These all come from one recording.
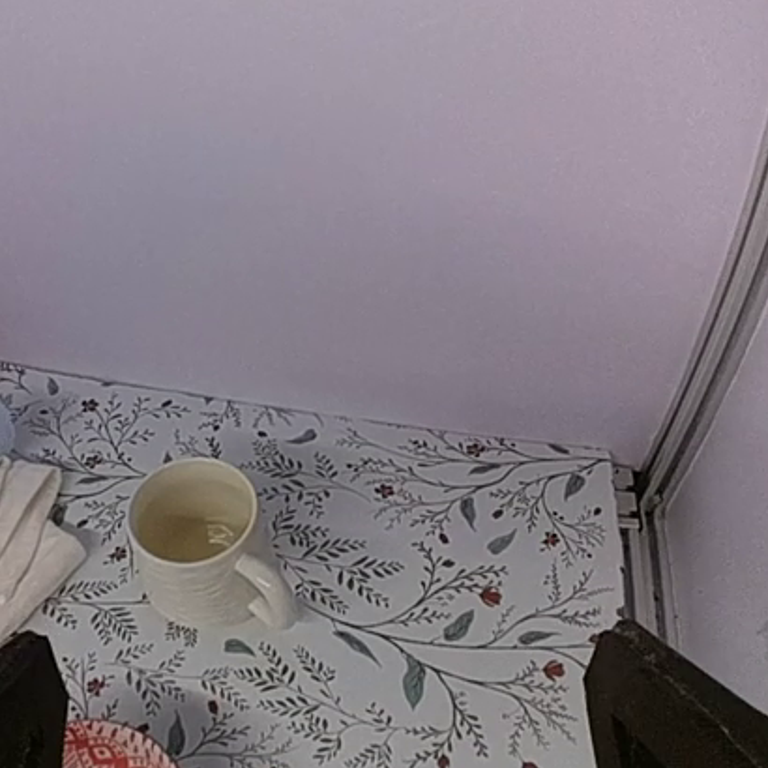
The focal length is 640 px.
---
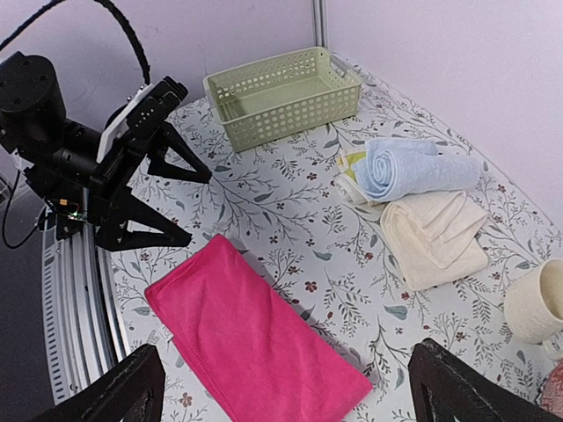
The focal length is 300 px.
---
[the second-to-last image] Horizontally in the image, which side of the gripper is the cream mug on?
left
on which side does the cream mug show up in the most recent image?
right
